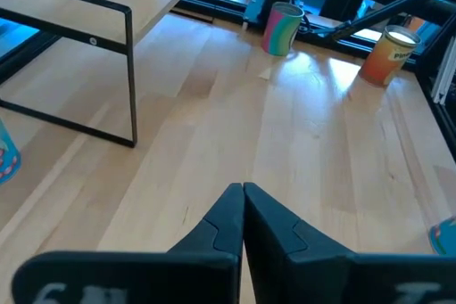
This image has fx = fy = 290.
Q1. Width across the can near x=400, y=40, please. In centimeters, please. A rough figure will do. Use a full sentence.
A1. The width across the can near x=400, y=40 works out to 6 cm.

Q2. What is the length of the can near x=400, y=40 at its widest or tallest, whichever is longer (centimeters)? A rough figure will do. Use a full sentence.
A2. In the real world, the longest dimension of the can near x=400, y=40 is about 12 cm.

